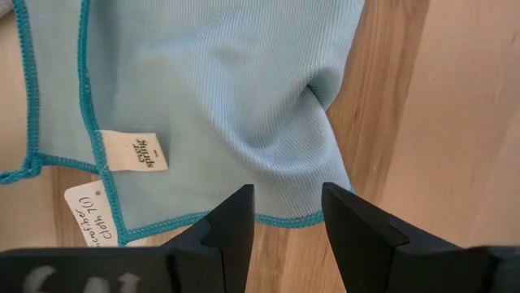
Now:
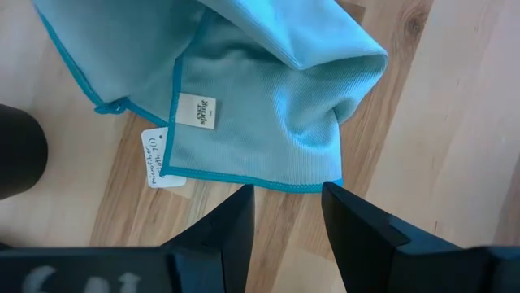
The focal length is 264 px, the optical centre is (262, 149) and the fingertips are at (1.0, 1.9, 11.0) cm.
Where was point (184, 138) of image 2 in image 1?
[133, 189]
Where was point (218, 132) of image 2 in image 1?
[172, 170]
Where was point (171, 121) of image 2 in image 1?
[104, 171]
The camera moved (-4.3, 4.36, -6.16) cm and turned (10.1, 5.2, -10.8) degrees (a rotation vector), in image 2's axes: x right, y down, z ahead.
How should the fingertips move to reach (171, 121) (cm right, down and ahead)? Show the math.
In image 1: (104, 171)
Lens distortion: small
Corrected for the turn = (104, 171) rotated by (-10.1, -5.2, 10.8) degrees = (60, 186)
Disparity in x = 60 - 171 = -111 px
Pixels from centre = 60 - 262 = -202 px
Depth = (focal length * move right - pixels from centre * move ahead) / disparity = (264 * (-4.3) - (-202) * (-6.16)) / (-111) = (-1135.2 - 1244.32) / (-111) = -2379.52 / (-111) = 21.4 cm
Right of the camera = (x - centre x) * depth / focal length = (171 - 262) * 21.4 / 264 = -7.4 cm
Down from the camera = (y - centre y) * depth / focal length = (121 - 149) * 21.4 / 264 = -2.3 cm
Offset = (right, down, depth) - fingertips = (-7.4, -2.3, 21.4) - (1.0, 1.9, 11.0) = (-8.4, -4.2, 10.4) cm
Between the fingers? no
